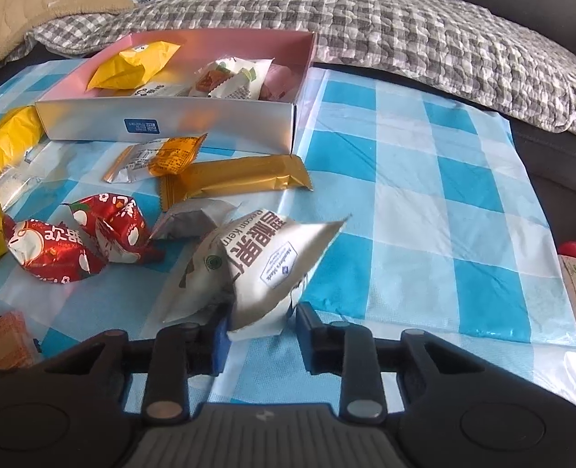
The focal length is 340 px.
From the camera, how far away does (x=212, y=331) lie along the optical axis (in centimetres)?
10.1

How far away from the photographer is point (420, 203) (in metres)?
0.23

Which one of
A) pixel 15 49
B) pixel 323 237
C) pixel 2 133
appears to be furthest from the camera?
pixel 15 49

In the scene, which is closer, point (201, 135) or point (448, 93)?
point (201, 135)

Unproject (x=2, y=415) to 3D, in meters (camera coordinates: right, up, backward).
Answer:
(-0.050, -0.033, -0.037)

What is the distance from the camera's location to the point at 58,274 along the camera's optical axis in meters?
0.16

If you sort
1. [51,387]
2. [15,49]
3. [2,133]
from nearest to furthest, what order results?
[51,387] < [2,133] < [15,49]

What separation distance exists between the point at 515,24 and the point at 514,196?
0.72 metres

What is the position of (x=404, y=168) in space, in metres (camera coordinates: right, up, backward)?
(0.093, 0.052, -0.257)

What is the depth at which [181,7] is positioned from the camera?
1.368 feet

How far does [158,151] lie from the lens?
9.15 inches

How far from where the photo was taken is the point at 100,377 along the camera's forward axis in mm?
60

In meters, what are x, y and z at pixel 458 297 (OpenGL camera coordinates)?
(0.102, -0.037, -0.181)

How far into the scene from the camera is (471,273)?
0.19 meters

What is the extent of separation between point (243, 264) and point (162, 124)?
6.94 inches

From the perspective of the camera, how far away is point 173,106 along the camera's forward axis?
0.23 metres

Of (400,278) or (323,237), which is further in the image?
(400,278)

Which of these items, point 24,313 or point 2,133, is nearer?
point 24,313

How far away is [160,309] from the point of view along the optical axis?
16.8cm

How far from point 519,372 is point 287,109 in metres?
0.23

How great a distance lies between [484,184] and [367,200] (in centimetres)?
11.6

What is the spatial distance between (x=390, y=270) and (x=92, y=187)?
21.8cm

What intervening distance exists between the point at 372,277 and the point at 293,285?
75 mm
